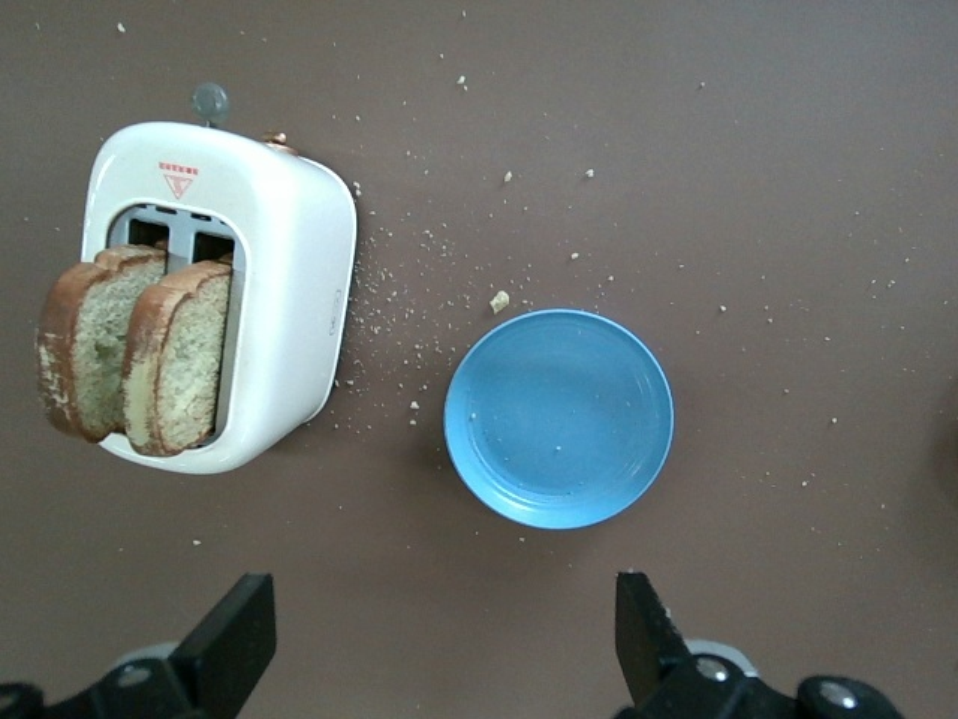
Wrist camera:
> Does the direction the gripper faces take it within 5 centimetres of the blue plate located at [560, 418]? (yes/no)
No
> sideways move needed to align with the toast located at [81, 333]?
20.0 centimetres to the left
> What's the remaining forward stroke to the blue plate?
35.6 centimetres
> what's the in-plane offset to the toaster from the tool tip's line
15.1 centimetres to the left, 15.0 centimetres up
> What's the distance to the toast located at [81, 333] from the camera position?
30.0 centimetres
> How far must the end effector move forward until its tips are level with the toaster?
19.1 centimetres
